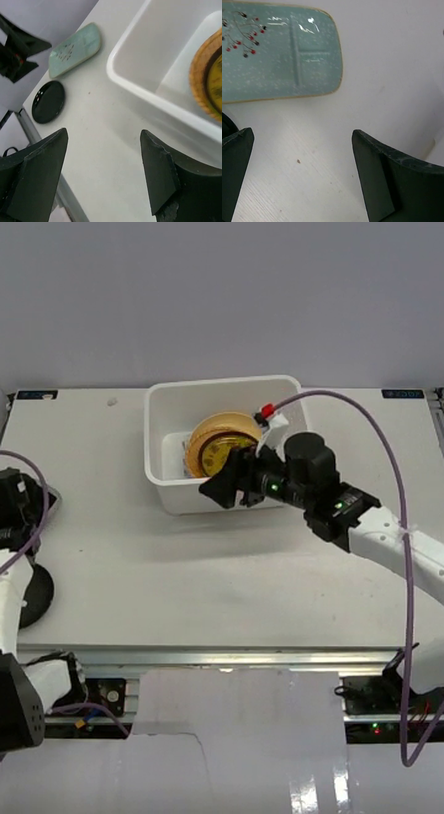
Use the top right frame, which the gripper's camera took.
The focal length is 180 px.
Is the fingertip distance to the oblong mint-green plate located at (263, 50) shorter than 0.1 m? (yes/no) No.
